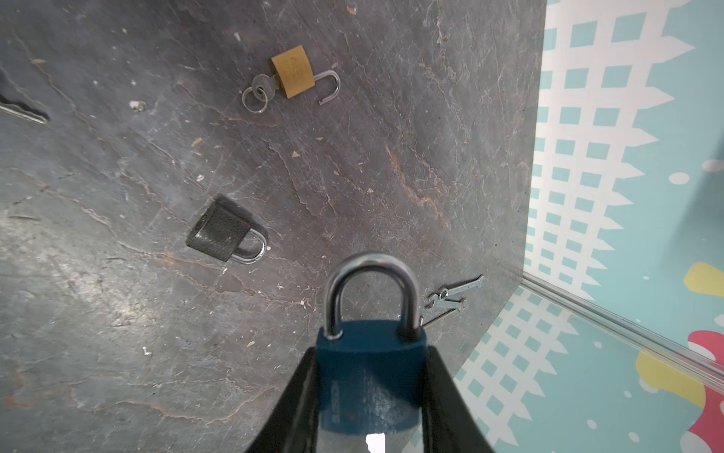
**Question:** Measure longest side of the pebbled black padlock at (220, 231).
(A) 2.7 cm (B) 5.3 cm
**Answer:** B

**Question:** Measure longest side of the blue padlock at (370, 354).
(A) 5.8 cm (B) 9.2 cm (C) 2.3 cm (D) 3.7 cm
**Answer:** A

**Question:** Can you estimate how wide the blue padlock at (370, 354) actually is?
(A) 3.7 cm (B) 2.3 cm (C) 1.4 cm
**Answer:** A

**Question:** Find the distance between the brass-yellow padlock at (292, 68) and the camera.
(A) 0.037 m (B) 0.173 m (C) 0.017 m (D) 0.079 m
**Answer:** B

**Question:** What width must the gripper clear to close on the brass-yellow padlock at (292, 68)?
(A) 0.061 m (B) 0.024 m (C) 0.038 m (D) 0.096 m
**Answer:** B

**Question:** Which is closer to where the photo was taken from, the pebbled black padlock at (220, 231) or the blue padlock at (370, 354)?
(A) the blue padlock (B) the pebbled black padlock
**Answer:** A

